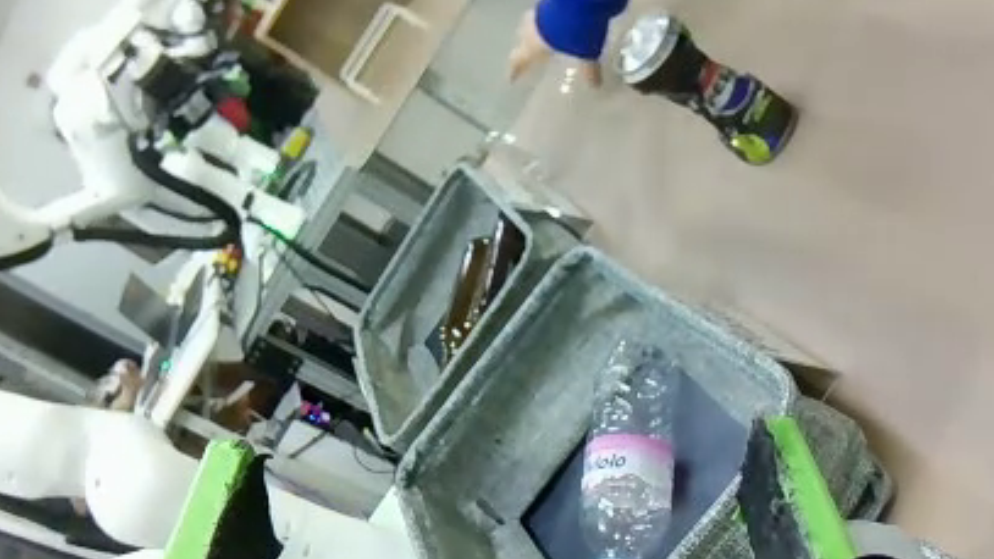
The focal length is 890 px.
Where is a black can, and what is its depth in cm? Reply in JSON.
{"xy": [663, 64], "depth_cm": 57.3}
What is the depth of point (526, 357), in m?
0.628
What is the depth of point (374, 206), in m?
2.552
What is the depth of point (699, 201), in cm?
67.6
